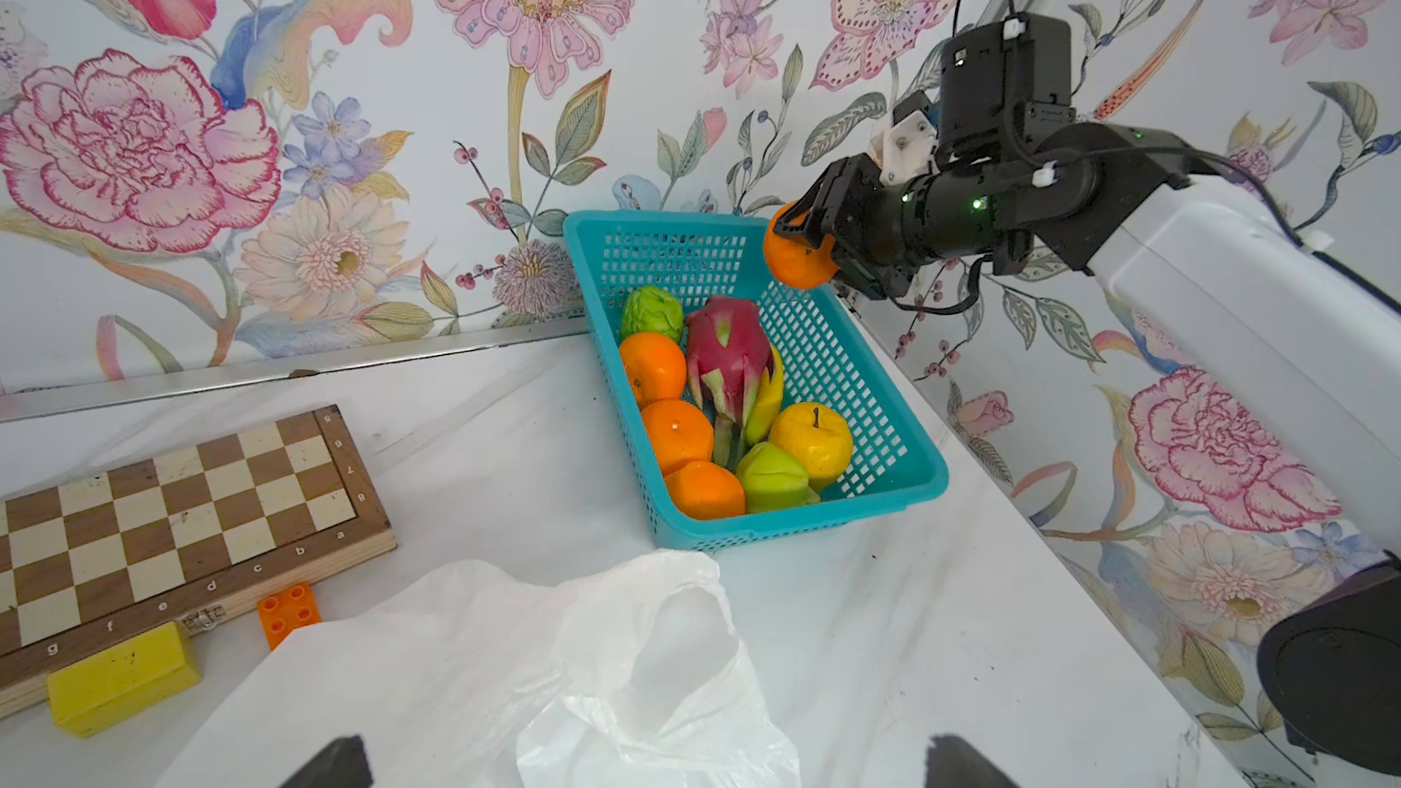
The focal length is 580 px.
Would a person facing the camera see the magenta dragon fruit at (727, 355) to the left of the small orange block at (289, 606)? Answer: yes
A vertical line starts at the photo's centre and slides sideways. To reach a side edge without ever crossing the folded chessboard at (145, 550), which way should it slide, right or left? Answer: right
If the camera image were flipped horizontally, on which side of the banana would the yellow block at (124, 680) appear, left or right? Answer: right
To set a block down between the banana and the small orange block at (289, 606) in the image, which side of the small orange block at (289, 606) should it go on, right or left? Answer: right
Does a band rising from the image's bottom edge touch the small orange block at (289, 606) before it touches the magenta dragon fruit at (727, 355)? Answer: yes
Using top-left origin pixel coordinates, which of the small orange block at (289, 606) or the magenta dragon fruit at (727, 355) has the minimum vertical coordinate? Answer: the magenta dragon fruit
